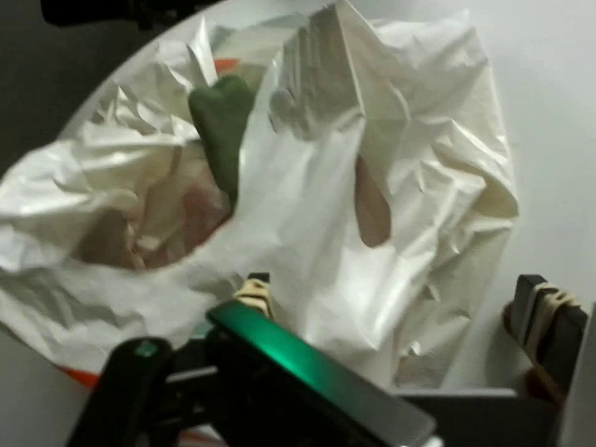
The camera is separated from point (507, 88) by 31.1 centimetres.
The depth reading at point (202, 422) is 11.3 centimetres.
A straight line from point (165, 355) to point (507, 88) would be 29.9 centimetres long.
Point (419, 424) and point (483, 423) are 2.1 centimetres apart.
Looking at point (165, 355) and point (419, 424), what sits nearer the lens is point (419, 424).
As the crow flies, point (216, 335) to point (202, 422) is 2.3 centimetres.
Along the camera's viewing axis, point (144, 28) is 53.4 centimetres out.
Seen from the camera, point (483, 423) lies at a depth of 8.4 centimetres.
